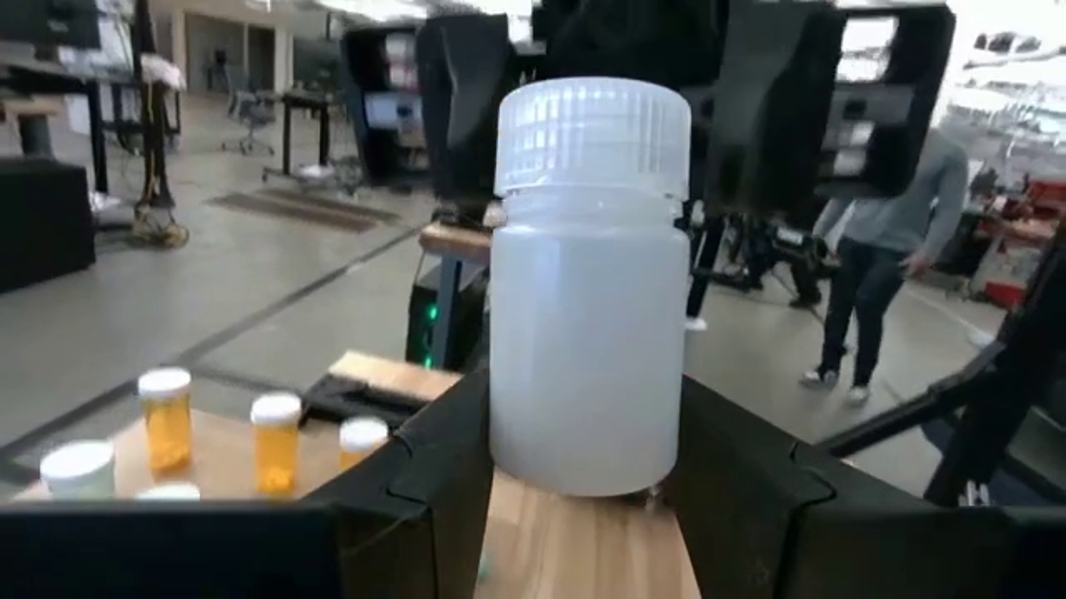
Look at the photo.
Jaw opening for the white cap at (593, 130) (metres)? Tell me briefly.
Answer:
The breadth of the white cap at (593, 130) is about 0.016 metres.
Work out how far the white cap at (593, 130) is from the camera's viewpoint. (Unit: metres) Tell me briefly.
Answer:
The distance from the camera to the white cap at (593, 130) is 0.082 metres.
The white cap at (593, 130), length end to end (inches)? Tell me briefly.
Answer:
End to end, the white cap at (593, 130) spans about 1.2 inches.
